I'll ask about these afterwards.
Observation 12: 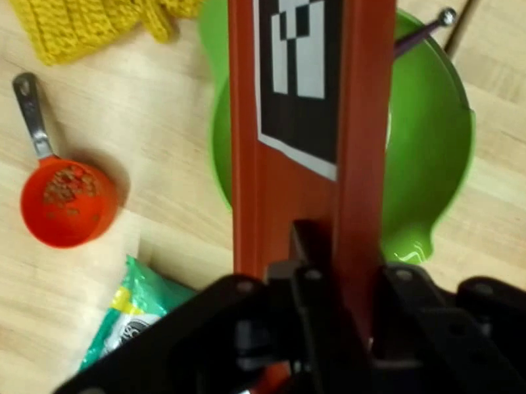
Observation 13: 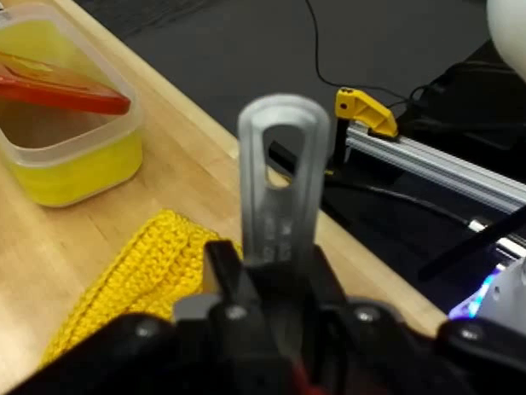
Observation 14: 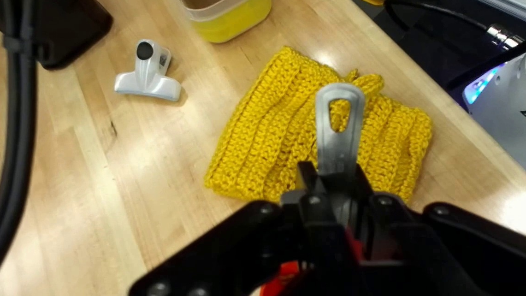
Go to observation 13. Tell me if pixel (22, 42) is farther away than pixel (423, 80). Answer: Nope
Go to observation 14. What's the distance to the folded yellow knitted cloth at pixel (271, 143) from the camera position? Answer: 12.7 in
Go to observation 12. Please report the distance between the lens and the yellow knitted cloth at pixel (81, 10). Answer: 13.9 in
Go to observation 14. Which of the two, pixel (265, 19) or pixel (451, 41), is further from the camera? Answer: Pixel (451, 41)
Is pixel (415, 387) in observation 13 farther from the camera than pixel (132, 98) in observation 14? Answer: Nope
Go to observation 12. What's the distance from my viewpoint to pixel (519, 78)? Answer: 16.6 in
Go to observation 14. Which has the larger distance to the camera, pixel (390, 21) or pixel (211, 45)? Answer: Pixel (390, 21)
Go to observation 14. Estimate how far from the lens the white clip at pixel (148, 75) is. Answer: 16.3 in
